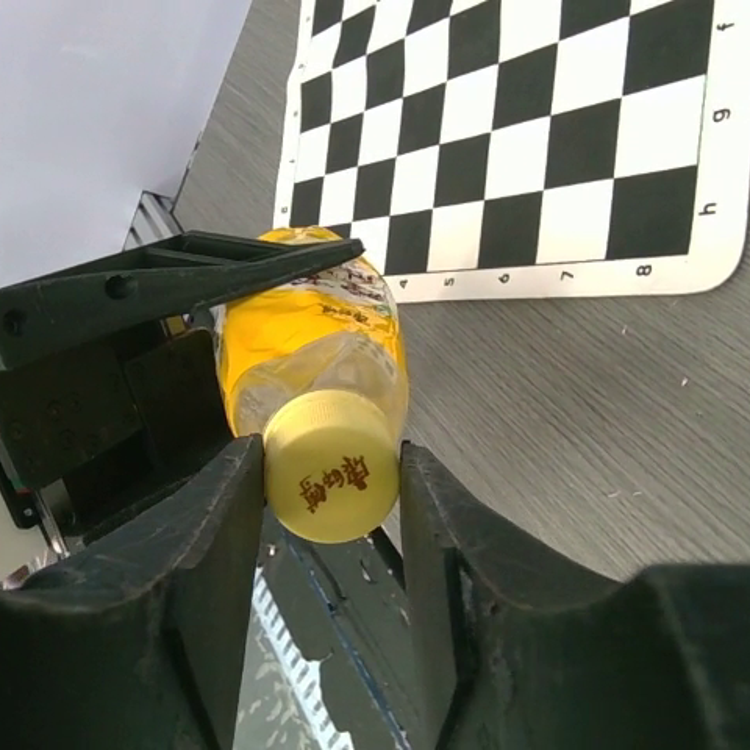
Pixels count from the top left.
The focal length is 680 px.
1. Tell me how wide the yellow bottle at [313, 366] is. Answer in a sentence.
I'd put it at 5.0 cm.
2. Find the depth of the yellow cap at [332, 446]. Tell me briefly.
14.0 cm.
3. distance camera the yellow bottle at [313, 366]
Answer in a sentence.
That's 17.7 cm.
